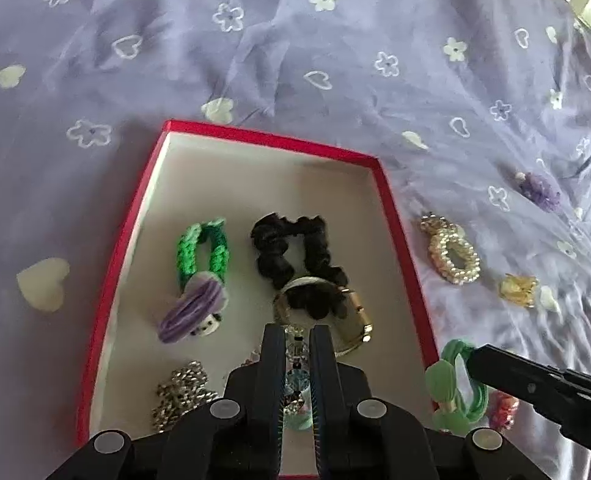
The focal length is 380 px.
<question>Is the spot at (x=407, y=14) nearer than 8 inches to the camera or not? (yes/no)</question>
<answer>no</answer>
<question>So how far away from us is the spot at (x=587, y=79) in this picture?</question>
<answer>22.8 inches</answer>
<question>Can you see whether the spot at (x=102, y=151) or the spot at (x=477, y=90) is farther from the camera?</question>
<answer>the spot at (x=477, y=90)</answer>
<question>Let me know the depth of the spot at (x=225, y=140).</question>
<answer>13.5 inches</answer>
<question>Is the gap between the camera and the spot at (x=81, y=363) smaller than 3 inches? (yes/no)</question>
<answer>no</answer>
